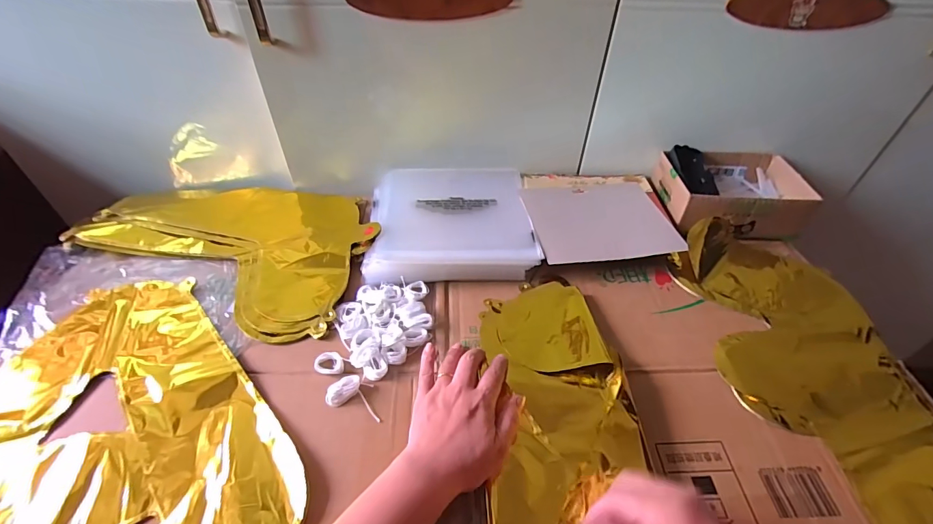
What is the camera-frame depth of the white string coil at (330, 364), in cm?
44.7
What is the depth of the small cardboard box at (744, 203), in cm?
64.6
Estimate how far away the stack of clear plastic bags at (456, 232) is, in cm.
60.9
